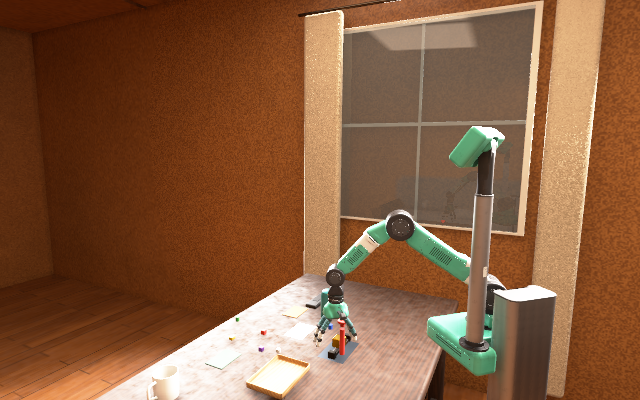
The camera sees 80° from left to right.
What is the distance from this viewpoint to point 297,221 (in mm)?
3153

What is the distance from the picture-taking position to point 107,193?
4.253 metres

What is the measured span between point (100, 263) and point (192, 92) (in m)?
2.434

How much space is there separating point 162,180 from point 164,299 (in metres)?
1.269

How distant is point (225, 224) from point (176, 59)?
1.606 meters

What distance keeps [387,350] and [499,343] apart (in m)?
0.619

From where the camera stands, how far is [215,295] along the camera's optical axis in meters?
3.682

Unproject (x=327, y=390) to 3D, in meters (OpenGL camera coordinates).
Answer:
(0.028, -0.708, -1.412)

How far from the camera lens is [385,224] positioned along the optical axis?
4.379 feet

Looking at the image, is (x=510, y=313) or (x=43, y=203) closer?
(x=510, y=313)

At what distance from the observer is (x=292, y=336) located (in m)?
1.809

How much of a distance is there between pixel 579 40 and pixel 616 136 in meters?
0.574

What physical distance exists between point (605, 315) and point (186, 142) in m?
3.483

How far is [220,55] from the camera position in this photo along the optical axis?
3309mm

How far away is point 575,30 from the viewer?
2.032 meters

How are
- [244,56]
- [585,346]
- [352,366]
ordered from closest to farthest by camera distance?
[352,366]
[585,346]
[244,56]

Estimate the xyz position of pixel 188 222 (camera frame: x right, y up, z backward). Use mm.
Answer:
(-1290, -221, -3730)

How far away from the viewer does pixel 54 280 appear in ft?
15.509

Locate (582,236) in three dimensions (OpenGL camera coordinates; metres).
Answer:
(1.557, -0.217, -2.256)

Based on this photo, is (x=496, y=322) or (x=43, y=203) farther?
(x=43, y=203)

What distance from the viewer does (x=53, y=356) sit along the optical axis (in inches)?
119.45

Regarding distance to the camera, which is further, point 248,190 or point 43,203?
point 43,203

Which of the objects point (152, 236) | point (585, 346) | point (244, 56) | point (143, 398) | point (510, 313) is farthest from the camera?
point (152, 236)
